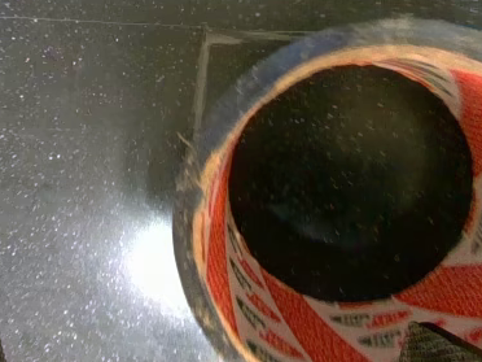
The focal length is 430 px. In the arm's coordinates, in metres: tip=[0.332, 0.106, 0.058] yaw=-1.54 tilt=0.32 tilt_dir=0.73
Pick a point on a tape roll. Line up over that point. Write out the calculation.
Tape roll: pixel (311, 349)
Going straight down, the gripper lands at: (206, 327)
Offset right in the picture ≈ 0.026 m
Offset up in the picture ≈ -0.014 m
Picture right, in the arm's axes = (cos(yaw), sin(yaw)) = (cos(-1.54), sin(-1.54)) = (0.031, -1.000)
Picture up, in the arm's axes = (-sin(yaw), cos(yaw)) = (1.000, 0.031)
Move = offset right · picture right + offset up · picture up = 0.026 · (0.031, -1.000) + (-0.014) · (1.000, 0.031) = (-0.013, -0.026) m
Goal = tip + move = (0.332, 0.106) + (-0.013, -0.026) = (0.319, 0.080) m
Length of the move = √((-0.013)² + (-0.026)²) = 0.029 m
Lined up to begin with (within 0.02 m)? 0.029 ≥ 0.02, so no
